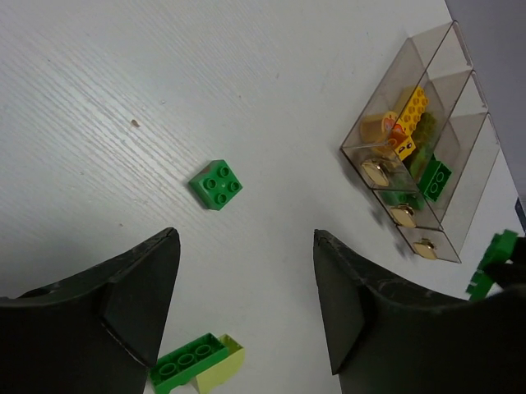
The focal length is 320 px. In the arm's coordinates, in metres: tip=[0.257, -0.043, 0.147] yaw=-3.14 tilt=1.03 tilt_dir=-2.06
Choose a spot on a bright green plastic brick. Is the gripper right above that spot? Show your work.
Bright green plastic brick: pixel (216, 184)
Where the gripper would land: (145, 217)
Offset right in the picture ≈ 0.051 m
Offset up in the picture ≈ 0.027 m
Picture right, in the arm's axes = (cos(yaw), sin(yaw)) = (cos(-3.14), sin(-3.14)) = (-1.000, -0.002)
Picture up, in the arm's axes = (-sin(yaw), cos(yaw)) = (0.002, -1.000)
Move = offset right × picture right + offset up × picture up = 0.051 × (-1.000, -0.002) + 0.027 × (0.002, -1.000) = (-0.051, -0.027) m
Target = tip + move = (0.257, -0.043) + (-0.051, -0.027) = (0.206, -0.070) m
Distance to move = √((-0.051)² + (-0.027)²) = 0.058 m
Lined up (within 0.02 m)? 0.058 ≥ 0.02, so no
